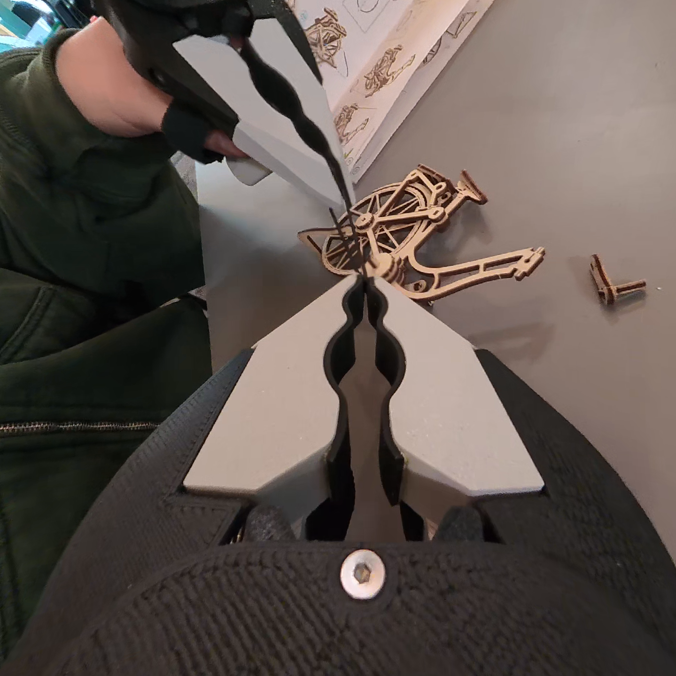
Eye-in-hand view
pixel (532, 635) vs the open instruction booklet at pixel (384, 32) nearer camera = pixel (532, 635)
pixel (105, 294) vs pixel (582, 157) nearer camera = pixel (582, 157)
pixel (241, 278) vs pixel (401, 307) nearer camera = pixel (401, 307)
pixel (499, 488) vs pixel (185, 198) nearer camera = pixel (499, 488)
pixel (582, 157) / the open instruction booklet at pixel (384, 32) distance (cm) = 22.7
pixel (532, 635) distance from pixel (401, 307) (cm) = 7.9
